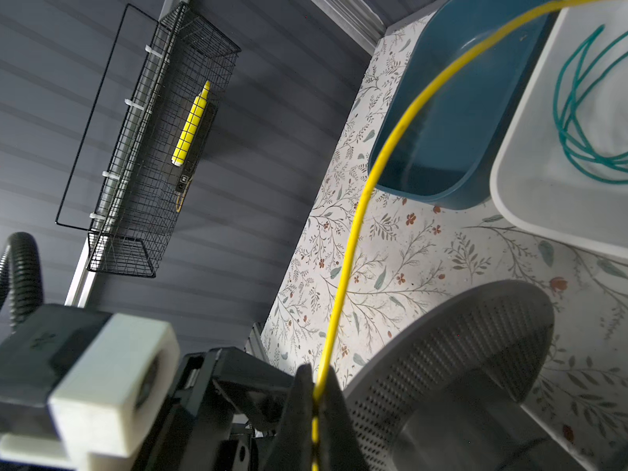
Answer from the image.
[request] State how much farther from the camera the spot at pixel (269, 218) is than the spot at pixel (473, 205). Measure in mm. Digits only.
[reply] 357
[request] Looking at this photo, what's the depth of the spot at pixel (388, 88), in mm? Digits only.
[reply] 492
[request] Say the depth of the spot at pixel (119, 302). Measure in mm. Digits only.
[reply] 557
